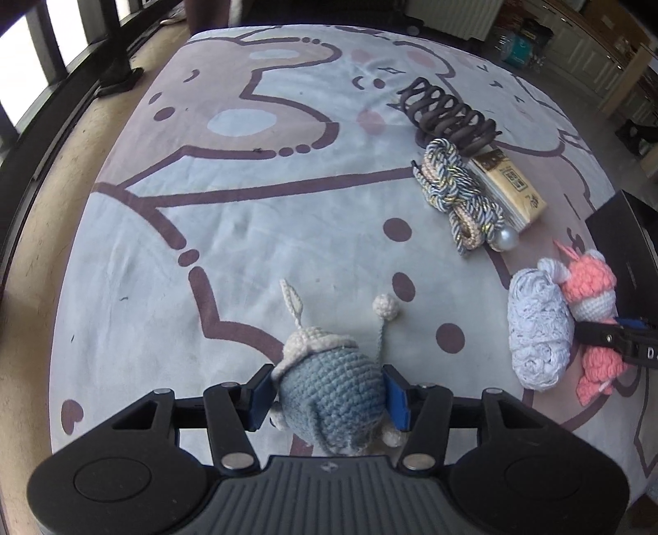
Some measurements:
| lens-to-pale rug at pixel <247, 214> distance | 20.4 centimetres |
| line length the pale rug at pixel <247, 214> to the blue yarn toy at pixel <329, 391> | 14.1 centimetres |
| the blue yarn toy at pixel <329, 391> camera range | 11.8 centimetres |
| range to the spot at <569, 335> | 15.7 centimetres |
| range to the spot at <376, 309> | 18.6 centimetres |
